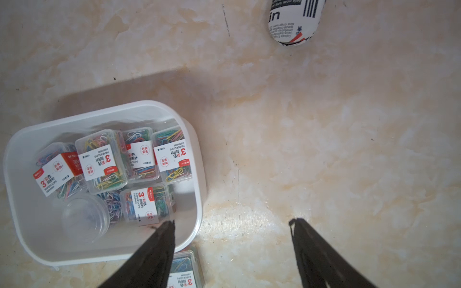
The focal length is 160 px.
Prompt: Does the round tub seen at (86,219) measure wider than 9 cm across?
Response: no

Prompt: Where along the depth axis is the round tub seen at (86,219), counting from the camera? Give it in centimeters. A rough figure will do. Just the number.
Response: 21

